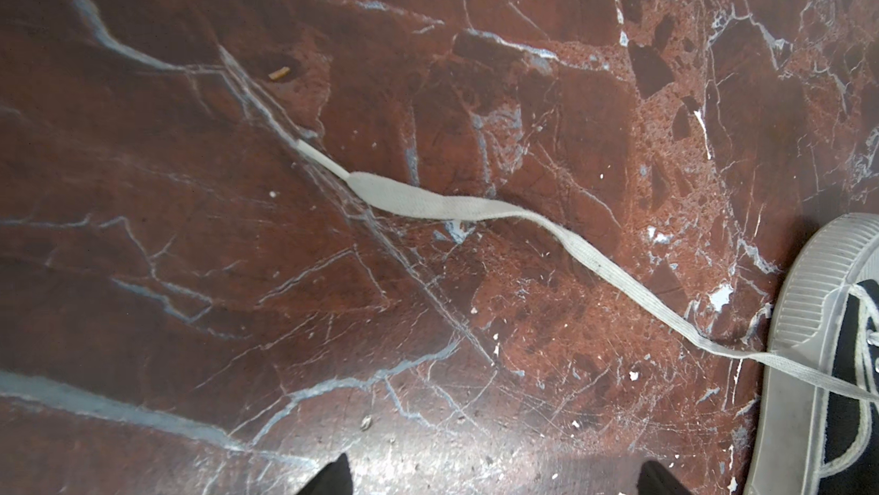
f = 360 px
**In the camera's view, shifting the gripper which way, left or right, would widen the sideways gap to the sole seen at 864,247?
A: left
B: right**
A

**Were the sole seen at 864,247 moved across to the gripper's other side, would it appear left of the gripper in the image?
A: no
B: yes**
B

